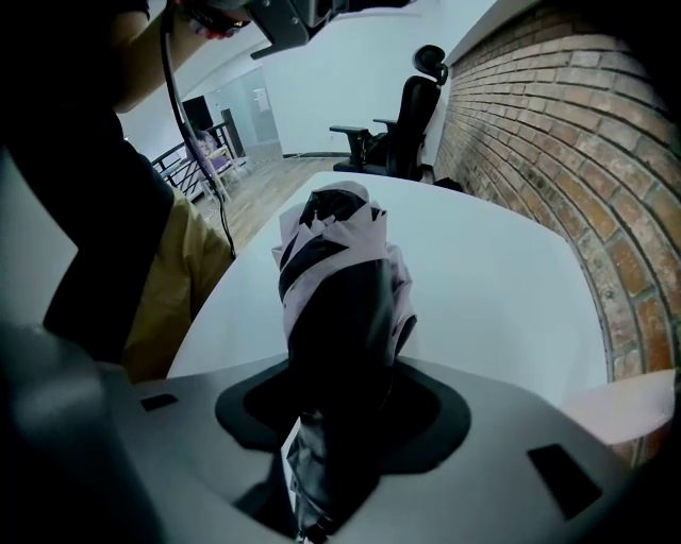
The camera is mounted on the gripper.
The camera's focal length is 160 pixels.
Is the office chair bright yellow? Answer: No, the office chair is black.
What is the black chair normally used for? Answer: Sitting on
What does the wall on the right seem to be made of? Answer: Reddish-brown bricks
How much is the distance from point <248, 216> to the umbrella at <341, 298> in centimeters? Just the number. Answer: 185.5
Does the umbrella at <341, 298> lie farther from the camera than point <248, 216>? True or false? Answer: false
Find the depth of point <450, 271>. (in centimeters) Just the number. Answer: 16.3
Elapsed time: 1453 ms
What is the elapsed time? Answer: The elapsed time is 1453 ms.
